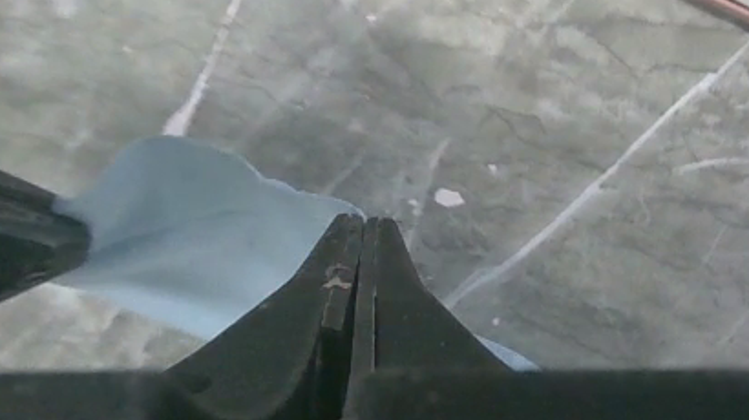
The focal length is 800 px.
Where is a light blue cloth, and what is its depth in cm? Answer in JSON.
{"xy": [209, 231], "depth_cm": 20.1}
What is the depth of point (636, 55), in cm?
21.9
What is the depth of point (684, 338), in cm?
21.8
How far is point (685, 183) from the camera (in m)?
0.22
